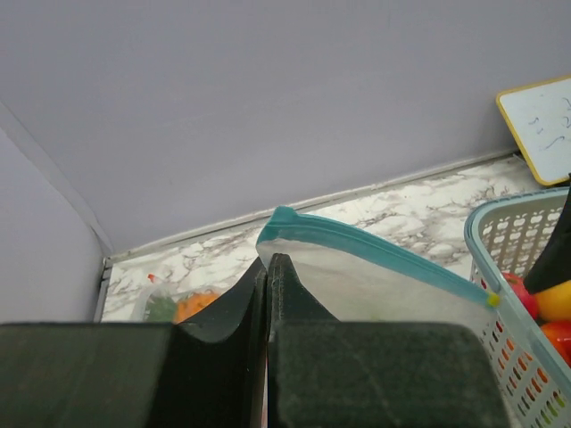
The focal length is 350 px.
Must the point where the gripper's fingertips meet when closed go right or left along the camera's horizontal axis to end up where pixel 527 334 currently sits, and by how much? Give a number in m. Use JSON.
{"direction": "right", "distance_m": 0.227}

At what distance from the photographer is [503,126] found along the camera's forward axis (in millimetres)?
769

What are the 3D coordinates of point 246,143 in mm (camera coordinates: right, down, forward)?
(-79, -142, 658)

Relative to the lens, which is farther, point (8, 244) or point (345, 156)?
point (345, 156)

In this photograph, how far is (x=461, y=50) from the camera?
63.6 centimetres

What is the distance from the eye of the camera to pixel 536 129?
68.7cm

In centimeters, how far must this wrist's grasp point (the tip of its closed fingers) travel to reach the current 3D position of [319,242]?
3.7

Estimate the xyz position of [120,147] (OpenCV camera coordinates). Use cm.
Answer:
(-29.5, -12.5, 61.0)

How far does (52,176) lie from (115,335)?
0.703m

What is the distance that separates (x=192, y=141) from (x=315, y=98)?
23.6cm

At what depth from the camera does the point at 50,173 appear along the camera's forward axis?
1.975 ft

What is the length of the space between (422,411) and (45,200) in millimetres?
703

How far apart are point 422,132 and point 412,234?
23.3 cm

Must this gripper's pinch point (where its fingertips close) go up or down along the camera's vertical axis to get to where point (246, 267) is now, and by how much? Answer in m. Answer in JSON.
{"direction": "down", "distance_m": 0.072}

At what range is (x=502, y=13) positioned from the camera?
611 mm

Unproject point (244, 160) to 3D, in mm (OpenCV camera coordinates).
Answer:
(-87, -112, 681)

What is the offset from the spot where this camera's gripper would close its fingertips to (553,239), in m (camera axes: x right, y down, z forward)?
(0.213, -0.002, 0.119)

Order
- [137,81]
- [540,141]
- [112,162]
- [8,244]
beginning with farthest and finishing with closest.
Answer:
[540,141], [112,162], [137,81], [8,244]

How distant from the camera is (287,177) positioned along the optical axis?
72.8 centimetres

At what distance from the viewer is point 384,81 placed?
2.104 ft

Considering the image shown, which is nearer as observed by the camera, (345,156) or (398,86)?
(398,86)

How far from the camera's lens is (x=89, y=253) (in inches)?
26.85

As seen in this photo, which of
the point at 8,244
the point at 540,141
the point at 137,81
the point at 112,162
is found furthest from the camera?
the point at 540,141

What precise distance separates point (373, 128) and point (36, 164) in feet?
2.007

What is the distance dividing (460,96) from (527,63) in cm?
14.2

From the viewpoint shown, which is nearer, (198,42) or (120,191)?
(198,42)

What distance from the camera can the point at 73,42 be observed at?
19.54 inches
